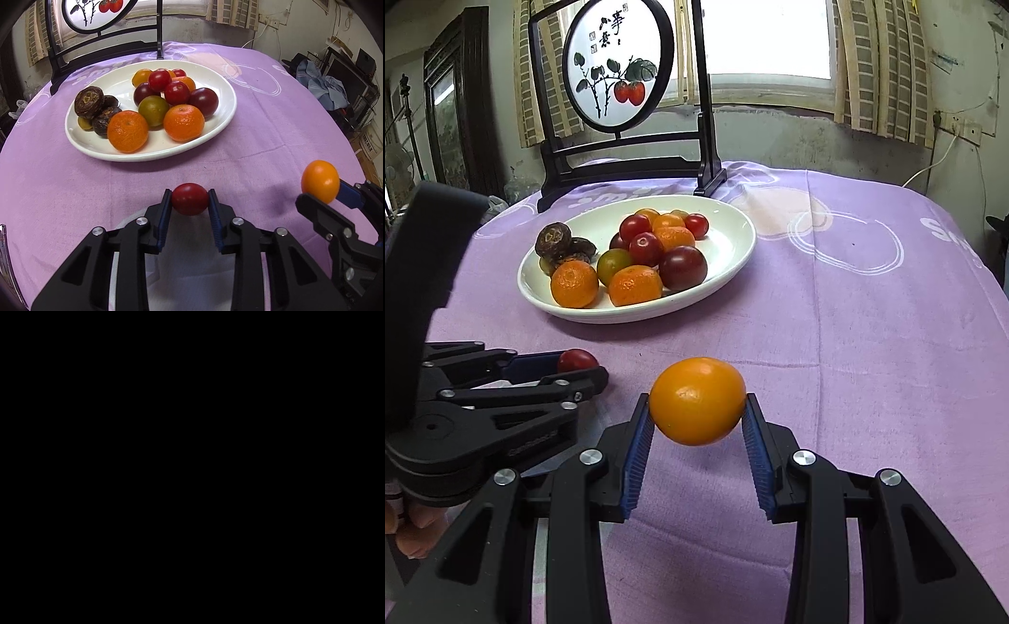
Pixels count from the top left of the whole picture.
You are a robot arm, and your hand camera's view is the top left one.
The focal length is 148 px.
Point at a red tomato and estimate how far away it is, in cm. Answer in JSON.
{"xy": [189, 199], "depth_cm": 10.5}
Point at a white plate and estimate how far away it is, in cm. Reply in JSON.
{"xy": [222, 120], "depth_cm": 16.0}
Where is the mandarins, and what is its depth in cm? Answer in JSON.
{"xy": [127, 130], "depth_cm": 13.1}
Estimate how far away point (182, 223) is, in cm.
12.5
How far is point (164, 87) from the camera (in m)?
0.16
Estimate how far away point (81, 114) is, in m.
0.14
